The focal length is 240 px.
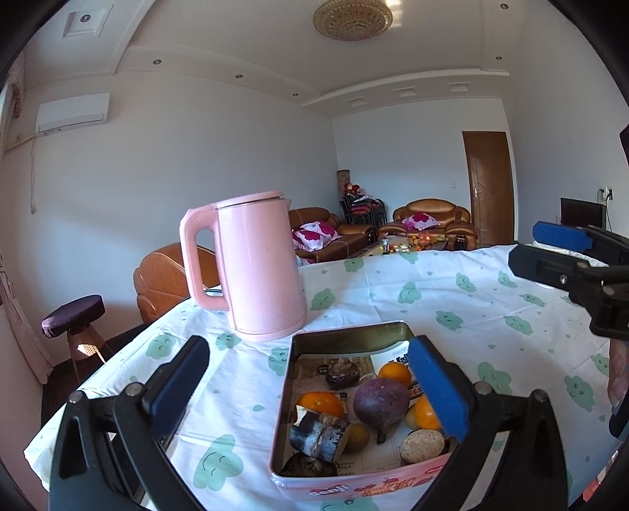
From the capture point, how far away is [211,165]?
2470mm

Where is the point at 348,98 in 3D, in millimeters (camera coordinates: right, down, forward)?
(717, -3012, 3421)

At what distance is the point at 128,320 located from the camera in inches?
70.49

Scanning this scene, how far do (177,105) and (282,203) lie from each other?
9.066 feet

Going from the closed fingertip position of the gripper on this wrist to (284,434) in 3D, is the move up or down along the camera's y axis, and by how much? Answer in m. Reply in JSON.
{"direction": "down", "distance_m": 0.114}

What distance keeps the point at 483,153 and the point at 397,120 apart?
1745 millimetres

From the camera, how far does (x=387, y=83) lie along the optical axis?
9.206ft

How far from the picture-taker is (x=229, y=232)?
339mm

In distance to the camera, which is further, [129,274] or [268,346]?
[129,274]

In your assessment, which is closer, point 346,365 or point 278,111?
point 346,365

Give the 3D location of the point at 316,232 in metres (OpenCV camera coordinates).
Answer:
(0.113, -0.472, 3.073)

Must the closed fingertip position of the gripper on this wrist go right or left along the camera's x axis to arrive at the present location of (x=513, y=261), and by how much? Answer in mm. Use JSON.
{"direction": "right", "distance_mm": 112}

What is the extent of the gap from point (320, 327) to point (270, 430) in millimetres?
212

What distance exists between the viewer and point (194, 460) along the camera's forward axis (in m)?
0.154

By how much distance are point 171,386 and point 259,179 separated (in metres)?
3.318

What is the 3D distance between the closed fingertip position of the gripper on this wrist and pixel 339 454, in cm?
10.7

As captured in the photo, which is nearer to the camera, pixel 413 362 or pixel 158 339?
pixel 413 362

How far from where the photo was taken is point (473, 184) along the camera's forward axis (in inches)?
131.20

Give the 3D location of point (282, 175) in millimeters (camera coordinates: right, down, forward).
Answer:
(-377, -1402, 3431)

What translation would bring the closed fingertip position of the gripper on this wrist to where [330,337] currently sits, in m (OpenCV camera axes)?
(0.030, 0.054, 0.170)

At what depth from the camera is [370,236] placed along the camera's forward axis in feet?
11.975

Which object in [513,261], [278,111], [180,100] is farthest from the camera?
[278,111]

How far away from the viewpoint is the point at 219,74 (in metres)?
2.156

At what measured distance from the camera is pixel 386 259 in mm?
520

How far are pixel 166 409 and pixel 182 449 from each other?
7.23 inches

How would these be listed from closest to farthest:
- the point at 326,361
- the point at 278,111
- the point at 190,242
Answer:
the point at 326,361 → the point at 190,242 → the point at 278,111

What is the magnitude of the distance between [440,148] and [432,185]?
0.720 m
